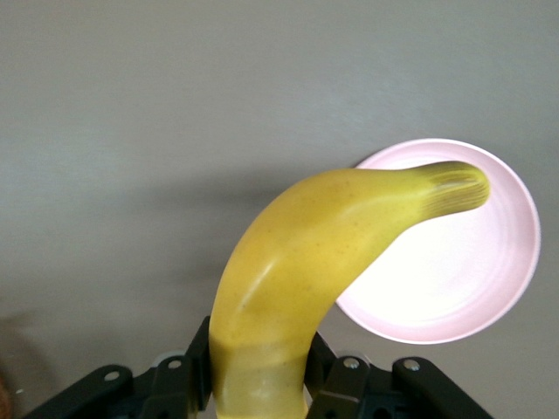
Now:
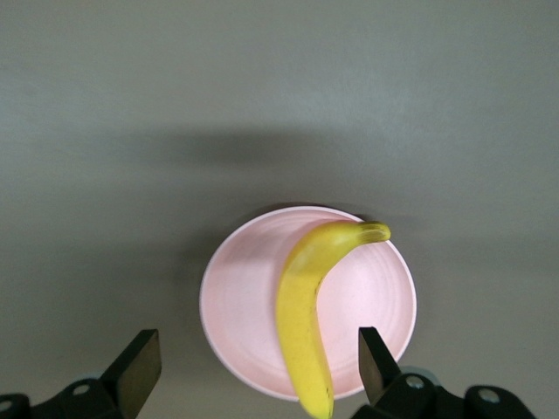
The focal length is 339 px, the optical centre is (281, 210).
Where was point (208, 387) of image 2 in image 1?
hidden
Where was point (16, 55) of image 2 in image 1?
[113, 63]
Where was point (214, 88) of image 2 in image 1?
[298, 53]
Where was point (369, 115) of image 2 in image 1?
[448, 48]
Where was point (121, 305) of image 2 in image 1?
hidden
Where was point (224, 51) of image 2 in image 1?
[303, 17]
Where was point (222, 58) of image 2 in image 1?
[301, 24]
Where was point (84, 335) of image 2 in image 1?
[201, 321]
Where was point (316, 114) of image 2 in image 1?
[398, 57]
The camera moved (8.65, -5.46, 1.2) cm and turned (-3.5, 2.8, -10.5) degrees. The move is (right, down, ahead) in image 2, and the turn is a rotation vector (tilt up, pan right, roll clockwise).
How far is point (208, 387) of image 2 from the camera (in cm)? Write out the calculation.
Same point in image 1: hidden, so can't triangulate
Estimated depth: about 36.2 cm
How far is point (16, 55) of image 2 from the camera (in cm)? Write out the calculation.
Same point in image 1: (113, 63)
Lens distortion: small
Without the rotation = (113, 63) rotated by (3.5, -2.8, 10.5) degrees = (120, 2)
Shift in x = 120 - 16 = 104 px
Pixels from centre = 120 - 281 = -161 px
Depth = (focal length * move right - pixels from centre * move ahead) / shift = (339 * 8.65 - (-161) * 1.2) / 104 = (2932.35 - (-193.2)) / 104 = 3125.55 / 104 = 30.1 cm
